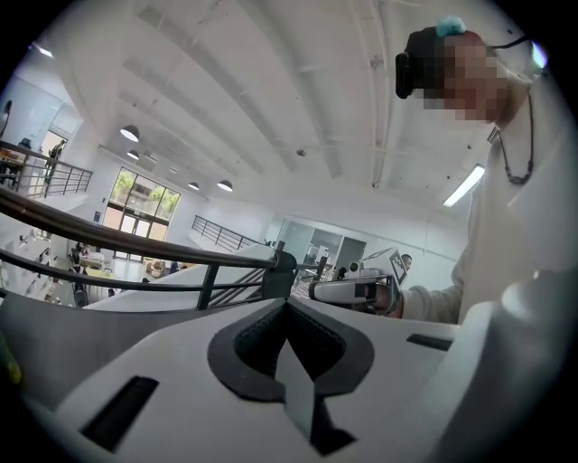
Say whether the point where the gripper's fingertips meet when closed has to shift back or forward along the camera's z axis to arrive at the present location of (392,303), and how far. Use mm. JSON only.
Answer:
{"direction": "forward", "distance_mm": 55}

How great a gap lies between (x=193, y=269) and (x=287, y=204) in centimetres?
323.5

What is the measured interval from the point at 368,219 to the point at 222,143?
16.374ft

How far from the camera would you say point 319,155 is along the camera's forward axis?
3.23m

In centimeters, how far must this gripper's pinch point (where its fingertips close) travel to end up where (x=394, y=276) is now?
17.7

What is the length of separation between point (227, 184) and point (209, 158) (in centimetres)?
170.3

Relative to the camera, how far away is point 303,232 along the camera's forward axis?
5368 mm

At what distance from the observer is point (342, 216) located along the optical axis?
3.49 meters

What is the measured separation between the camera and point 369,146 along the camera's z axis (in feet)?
7.56

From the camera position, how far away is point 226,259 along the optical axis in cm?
88.5

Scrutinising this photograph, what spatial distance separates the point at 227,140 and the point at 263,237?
11.400ft

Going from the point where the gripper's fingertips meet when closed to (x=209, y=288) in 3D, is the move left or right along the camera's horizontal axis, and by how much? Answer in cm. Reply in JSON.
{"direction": "left", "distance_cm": 52.7}

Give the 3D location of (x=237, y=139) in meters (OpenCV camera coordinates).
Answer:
(-1.535, -2.794, 3.666)

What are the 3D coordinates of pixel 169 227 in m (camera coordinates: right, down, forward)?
(-5.752, -0.071, 5.412)

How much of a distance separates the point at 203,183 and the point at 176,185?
1.45 m

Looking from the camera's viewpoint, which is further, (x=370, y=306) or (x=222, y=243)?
(x=222, y=243)

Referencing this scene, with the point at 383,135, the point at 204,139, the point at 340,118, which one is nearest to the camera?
the point at 383,135

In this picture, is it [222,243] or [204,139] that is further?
[222,243]

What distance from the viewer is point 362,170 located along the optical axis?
3.08 metres

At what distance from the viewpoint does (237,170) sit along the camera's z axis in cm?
527.1

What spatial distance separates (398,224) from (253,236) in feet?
14.78

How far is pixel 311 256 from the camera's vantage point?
16.705 feet

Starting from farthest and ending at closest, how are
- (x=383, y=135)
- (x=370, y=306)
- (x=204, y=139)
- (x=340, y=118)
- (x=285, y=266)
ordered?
(x=204, y=139)
(x=340, y=118)
(x=383, y=135)
(x=285, y=266)
(x=370, y=306)

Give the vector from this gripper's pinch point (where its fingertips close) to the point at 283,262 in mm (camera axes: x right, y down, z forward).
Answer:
(-44, 257, 1111)

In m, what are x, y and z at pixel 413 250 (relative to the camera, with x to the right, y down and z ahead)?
(2.912, 0.510, 2.448)

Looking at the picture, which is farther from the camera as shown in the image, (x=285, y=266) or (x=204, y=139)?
(x=204, y=139)

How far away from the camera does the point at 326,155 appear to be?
10.004 feet
